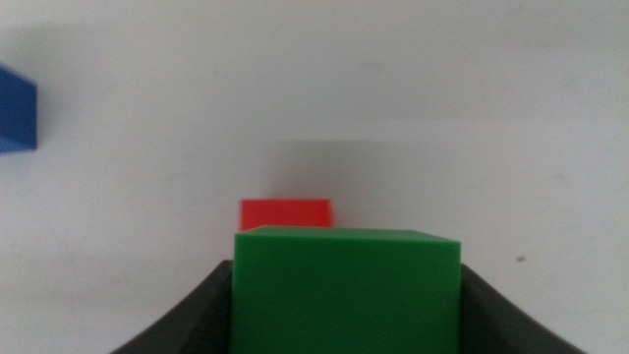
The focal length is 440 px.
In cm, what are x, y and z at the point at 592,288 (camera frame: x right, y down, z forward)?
(17.6, 7.2, 28.4)

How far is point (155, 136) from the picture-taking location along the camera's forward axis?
0.310 m

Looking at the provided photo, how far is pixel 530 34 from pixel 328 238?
0.283m

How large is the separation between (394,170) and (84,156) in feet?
0.709

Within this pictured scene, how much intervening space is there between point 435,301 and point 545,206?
229 millimetres

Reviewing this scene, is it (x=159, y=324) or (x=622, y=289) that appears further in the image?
(x=622, y=289)

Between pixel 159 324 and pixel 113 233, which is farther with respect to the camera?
pixel 113 233

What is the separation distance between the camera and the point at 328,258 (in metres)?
0.106

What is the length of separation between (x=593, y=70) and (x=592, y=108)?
29 millimetres

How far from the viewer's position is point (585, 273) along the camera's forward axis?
0.939 ft

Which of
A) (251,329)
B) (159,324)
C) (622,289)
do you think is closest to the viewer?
(159,324)

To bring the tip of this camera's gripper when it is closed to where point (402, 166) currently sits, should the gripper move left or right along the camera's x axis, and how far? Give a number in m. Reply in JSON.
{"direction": "right", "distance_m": 0.054}

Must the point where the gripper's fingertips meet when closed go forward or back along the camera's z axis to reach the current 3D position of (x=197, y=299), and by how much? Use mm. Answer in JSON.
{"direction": "back", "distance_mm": 25}

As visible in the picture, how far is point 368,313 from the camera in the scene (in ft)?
0.344

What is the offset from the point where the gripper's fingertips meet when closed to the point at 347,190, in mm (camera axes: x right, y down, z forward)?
(16, -22, 182)

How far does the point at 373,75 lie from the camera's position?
1.040 ft

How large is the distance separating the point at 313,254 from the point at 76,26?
1.020 ft

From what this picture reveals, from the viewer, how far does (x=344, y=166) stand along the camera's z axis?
30.3 cm

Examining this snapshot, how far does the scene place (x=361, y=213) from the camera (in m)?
0.299

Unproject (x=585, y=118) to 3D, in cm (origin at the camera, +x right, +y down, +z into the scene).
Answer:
(18.5, -3.9, 30.5)

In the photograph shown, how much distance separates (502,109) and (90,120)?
289 millimetres

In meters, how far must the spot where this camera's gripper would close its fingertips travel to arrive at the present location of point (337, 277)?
0.015

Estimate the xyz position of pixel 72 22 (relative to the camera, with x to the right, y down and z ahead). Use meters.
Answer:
(-0.179, -0.113, 0.329)

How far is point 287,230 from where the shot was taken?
0.181 m

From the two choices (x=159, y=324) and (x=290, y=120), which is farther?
(x=290, y=120)

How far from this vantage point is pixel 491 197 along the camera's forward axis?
0.300 metres

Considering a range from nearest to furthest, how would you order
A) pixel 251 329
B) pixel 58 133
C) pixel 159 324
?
pixel 159 324
pixel 251 329
pixel 58 133
